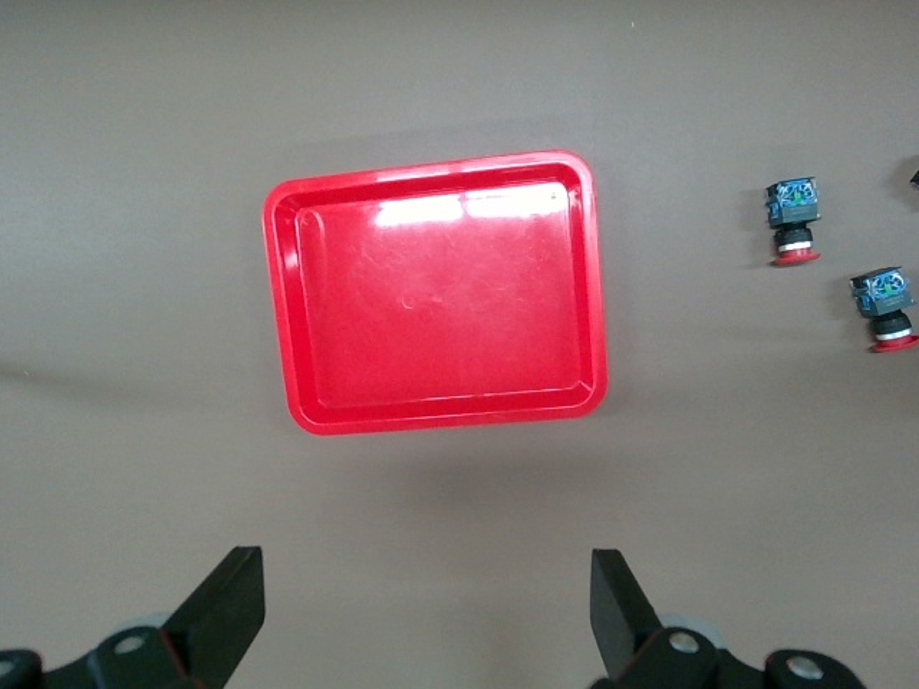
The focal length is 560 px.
[request] Is a red tray visible?
[reply] yes
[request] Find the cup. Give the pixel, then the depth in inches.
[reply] I can't tell, because I don't see any cup.
